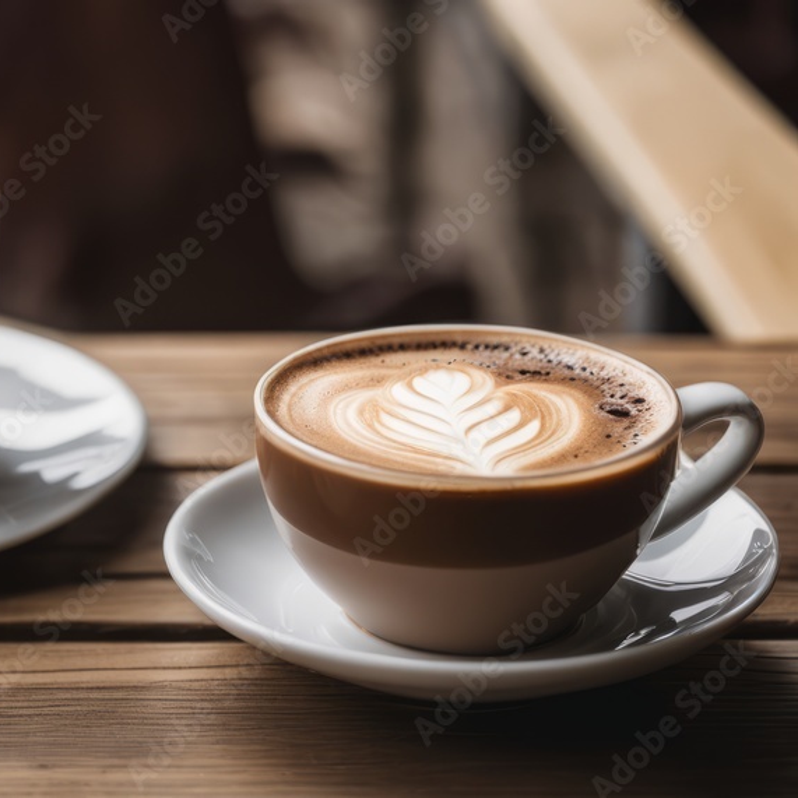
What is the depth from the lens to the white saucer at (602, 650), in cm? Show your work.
Edge pixels: (162, 554), (769, 593)
Real size across the line of sight: about 13.4 cm
Size in pixels = sqrt((769 - 162)^2 + (593 - 554)^2) = 608 px
Focal length: about 3630 px
Depth = focal length * real size / size in pixels = 3630 * 13.4 / 608 = 80.0 cm
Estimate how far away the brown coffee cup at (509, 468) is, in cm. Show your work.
Edge pixels: (256, 442), (762, 442)
Real size across the line of sight: about 10.8 cm
Size in pixels = 762 - 256 = 506 px
Depth = focal length * real size / size in pixels = 3630 * 10.8 / 506 = 77.5 cm
